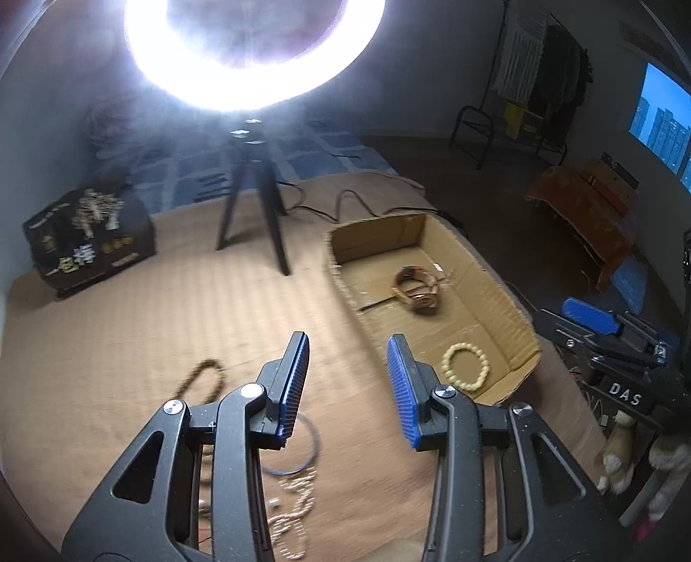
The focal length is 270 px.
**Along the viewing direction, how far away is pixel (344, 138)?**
Around 75.6 centimeters.

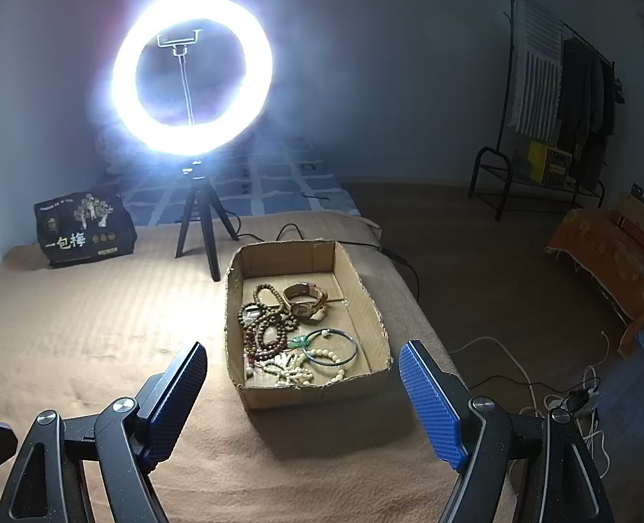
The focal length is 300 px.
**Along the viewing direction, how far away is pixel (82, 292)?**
Around 43.0 centimeters.

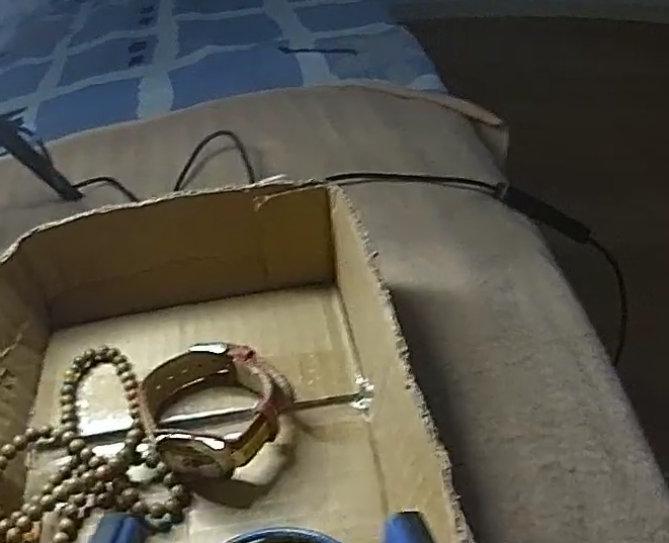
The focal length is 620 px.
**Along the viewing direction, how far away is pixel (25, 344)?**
Around 28.1 centimeters.

